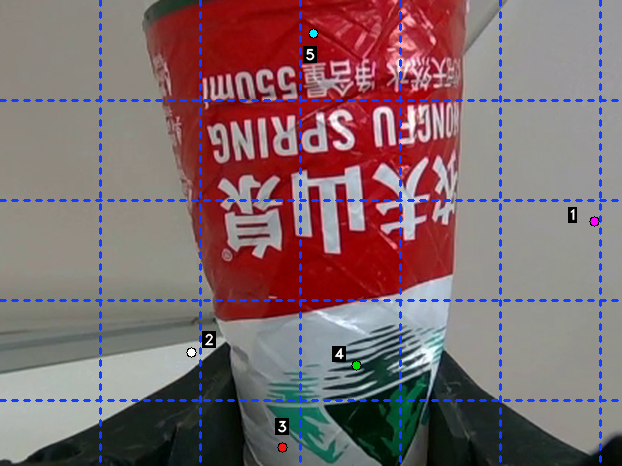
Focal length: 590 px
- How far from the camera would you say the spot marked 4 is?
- 100 millimeters
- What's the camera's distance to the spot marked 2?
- 674 millimeters
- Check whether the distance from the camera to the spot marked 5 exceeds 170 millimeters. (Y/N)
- N
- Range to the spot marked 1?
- 509 millimeters
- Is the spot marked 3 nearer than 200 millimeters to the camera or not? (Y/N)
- Y
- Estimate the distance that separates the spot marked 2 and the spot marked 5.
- 624 millimeters
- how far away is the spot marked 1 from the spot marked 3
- 482 millimeters
